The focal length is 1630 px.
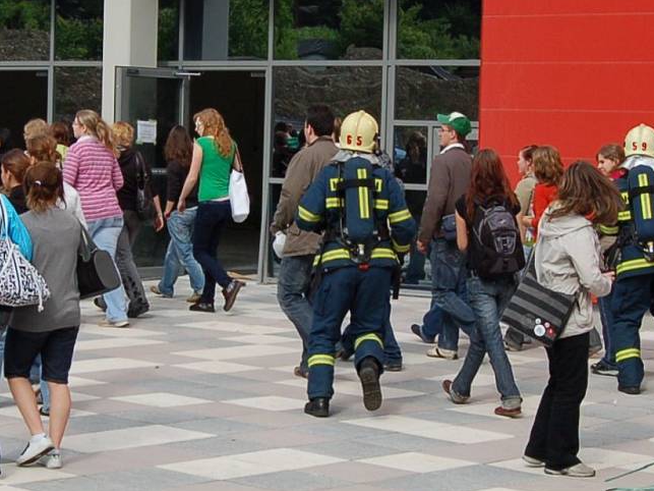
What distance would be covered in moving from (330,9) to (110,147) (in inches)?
196

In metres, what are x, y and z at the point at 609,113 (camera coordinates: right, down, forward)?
(2.74, -1.28, 15.80)

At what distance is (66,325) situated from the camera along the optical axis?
821 cm

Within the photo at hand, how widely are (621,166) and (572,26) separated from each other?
4.85m

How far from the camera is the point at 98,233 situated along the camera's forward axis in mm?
13795

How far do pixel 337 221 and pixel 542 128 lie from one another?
264 inches

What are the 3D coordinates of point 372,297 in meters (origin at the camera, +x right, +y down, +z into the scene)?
(0.28, 0.32, 9.92)

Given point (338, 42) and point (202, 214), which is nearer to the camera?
point (202, 214)

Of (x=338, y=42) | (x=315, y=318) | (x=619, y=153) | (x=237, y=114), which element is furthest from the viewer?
(x=237, y=114)

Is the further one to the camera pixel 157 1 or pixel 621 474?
pixel 157 1

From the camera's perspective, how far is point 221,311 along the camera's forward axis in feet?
50.9

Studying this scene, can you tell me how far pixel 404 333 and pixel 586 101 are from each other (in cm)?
333

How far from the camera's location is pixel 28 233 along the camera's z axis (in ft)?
27.0

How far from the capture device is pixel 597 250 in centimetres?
851

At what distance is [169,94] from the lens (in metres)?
18.8

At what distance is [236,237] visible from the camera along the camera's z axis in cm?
2292

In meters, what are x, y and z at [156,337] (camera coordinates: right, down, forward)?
(-1.42, 0.76, 13.50)

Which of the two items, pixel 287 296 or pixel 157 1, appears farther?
pixel 157 1

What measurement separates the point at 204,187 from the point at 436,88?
137 inches

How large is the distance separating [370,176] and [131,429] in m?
2.08

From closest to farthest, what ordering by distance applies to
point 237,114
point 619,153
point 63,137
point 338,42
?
point 619,153
point 63,137
point 338,42
point 237,114

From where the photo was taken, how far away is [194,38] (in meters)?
19.5

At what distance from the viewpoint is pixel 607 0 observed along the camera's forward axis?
51.8 feet
